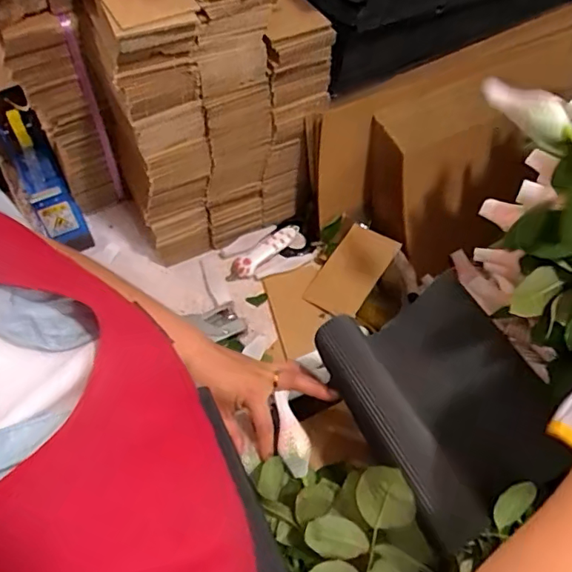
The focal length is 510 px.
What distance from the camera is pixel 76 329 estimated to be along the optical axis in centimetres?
27.9

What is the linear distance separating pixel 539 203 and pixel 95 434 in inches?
15.43

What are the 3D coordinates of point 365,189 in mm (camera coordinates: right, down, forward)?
(115, -140, 733)

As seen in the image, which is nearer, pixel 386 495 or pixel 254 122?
pixel 386 495

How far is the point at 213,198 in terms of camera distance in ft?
2.234

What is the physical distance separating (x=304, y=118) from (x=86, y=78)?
0.273m

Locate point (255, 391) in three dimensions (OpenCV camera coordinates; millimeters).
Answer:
(-30, 105, 505)

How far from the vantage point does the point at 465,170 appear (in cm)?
71.8

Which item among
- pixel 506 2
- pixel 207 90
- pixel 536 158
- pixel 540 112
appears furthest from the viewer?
pixel 506 2

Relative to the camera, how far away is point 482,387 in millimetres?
489

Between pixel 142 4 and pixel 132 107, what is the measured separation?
0.315 ft

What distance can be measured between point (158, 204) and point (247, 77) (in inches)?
7.57

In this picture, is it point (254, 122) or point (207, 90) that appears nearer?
point (207, 90)

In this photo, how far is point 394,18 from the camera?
0.612 meters

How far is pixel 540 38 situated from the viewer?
0.751 m

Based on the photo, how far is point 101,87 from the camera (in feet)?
2.063

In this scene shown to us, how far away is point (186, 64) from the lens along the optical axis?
1.719ft

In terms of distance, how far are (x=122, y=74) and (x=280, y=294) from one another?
0.350 meters

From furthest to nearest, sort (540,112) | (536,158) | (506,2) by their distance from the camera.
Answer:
(506,2), (536,158), (540,112)

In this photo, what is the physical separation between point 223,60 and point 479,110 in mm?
367

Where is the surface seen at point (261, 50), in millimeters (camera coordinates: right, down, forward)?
(-27, -259, 558)

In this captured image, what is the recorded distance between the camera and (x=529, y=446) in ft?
1.508

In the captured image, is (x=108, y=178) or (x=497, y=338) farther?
(x=108, y=178)
